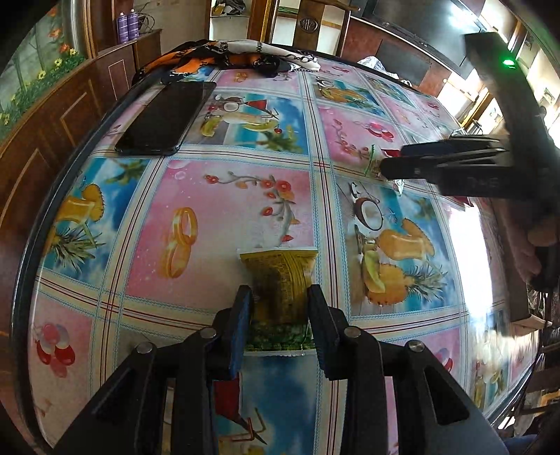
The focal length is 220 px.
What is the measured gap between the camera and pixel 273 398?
10.1 centimetres

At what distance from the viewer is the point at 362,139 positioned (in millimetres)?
233

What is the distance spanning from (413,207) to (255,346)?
0.200 metres

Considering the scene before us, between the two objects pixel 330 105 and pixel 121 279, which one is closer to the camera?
pixel 121 279

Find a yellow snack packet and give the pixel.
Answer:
(280, 272)

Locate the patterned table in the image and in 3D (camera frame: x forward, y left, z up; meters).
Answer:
[217, 210], at (0.154, 0.046, 0.019)

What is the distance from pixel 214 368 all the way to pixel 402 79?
1.705m

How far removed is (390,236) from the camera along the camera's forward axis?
0.170m

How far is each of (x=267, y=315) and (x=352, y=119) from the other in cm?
27.0

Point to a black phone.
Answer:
(164,115)

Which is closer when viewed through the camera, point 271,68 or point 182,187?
point 182,187

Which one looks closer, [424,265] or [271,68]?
[424,265]

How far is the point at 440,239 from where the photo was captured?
18.1 centimetres

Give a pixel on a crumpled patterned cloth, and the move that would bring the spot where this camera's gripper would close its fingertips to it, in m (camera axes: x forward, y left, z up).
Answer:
(238,57), offset (0.160, 0.074, 0.361)

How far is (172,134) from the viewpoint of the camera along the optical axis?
0.176 meters

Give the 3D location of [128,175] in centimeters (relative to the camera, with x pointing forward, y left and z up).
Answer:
(15.5, 13.6, 5.5)

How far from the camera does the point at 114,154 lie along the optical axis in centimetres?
16.3

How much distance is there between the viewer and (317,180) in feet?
0.602

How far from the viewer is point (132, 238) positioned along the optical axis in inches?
5.15

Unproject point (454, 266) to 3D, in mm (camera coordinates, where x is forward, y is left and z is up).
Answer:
(169, -185, -32)

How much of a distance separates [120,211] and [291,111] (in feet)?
0.722
